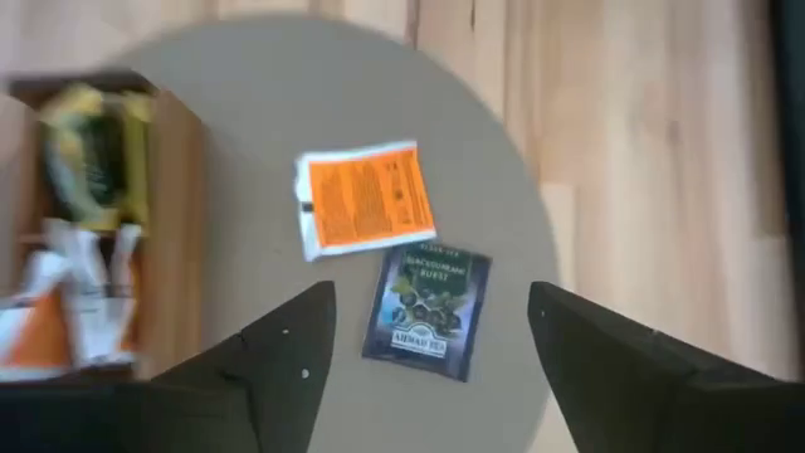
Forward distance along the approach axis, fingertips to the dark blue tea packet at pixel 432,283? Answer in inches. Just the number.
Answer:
4.9
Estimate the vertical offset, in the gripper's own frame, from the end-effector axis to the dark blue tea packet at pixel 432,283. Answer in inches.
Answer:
2.5 down
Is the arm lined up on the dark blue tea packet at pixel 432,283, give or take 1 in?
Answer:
no
